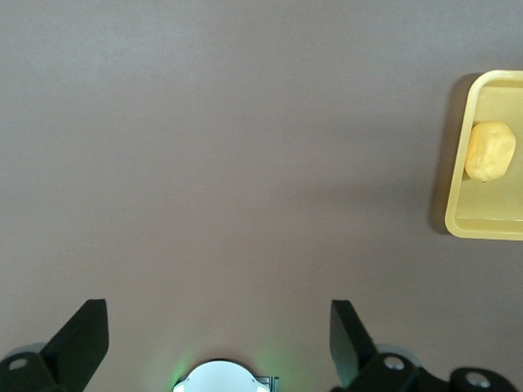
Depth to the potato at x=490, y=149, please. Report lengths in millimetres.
Along the camera's viewing axis, the potato at x=490, y=149 is 558 millimetres out.
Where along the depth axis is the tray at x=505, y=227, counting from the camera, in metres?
Relative to the camera, the tray at x=505, y=227 sits at a depth of 0.621 metres.
